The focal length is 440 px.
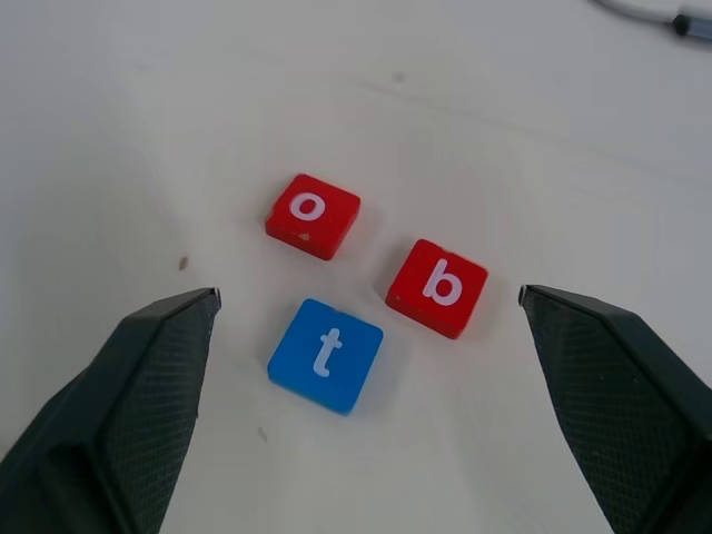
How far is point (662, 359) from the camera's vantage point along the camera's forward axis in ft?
0.22

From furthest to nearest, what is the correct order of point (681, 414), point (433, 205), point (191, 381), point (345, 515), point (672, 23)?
1. point (672, 23)
2. point (433, 205)
3. point (345, 515)
4. point (191, 381)
5. point (681, 414)

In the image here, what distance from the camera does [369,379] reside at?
15.8 centimetres

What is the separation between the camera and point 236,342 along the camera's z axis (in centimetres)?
16.0

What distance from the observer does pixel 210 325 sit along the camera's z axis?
10.3cm

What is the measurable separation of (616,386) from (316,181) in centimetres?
13.9

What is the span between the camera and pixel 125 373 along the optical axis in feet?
0.21

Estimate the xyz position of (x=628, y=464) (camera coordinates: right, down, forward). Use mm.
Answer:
(43, 30, 66)

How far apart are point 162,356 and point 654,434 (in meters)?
0.08

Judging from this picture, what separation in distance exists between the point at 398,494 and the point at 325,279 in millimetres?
80

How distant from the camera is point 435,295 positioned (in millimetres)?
159

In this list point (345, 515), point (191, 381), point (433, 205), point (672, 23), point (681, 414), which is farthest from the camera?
point (672, 23)

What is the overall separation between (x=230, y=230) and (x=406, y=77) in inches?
5.09

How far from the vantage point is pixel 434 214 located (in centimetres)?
19.2

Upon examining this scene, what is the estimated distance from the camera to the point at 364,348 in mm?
148

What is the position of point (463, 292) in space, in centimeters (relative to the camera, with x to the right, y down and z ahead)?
(4.1, 0.9, 16.0)

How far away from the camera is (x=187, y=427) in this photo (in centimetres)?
8.4

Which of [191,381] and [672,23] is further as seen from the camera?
[672,23]

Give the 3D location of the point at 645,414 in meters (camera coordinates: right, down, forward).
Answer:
(0.043, 0.021, 0.063)

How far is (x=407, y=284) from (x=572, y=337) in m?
0.08

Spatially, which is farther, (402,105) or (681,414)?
(402,105)

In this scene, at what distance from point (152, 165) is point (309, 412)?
13.1cm
